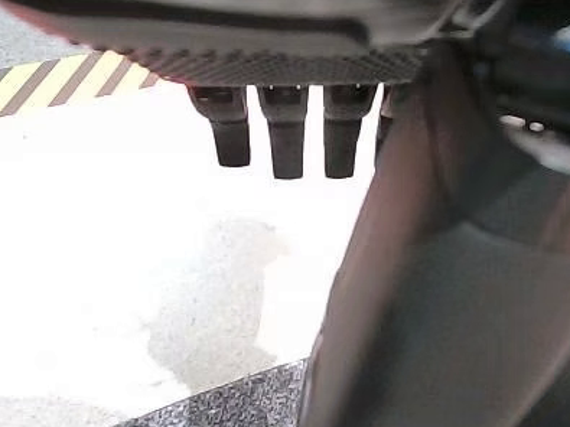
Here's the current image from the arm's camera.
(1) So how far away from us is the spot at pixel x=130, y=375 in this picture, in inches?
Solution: The spot at pixel x=130, y=375 sits about 21.4 in away.
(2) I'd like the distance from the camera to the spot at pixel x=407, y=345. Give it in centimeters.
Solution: It's roughly 7.5 cm from the lens.
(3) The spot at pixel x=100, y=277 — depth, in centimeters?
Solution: 57.7 cm or so.
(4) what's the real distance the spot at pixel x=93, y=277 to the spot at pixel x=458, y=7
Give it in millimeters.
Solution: They're about 595 mm apart.
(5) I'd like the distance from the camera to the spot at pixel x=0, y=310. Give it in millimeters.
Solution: Its depth is about 551 mm.
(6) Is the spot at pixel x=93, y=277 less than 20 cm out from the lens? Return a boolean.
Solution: false
